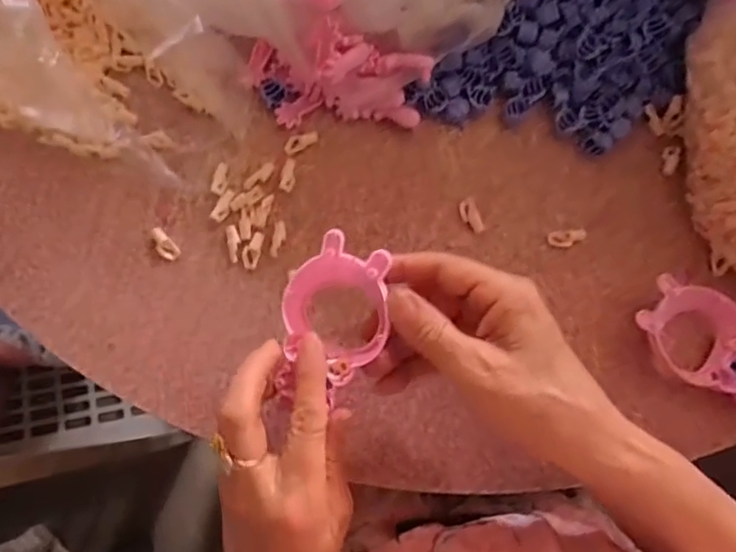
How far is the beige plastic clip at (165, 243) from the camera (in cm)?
37.3
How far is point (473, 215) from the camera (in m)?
0.38
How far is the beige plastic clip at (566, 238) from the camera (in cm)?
38.3
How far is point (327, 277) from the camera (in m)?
0.27
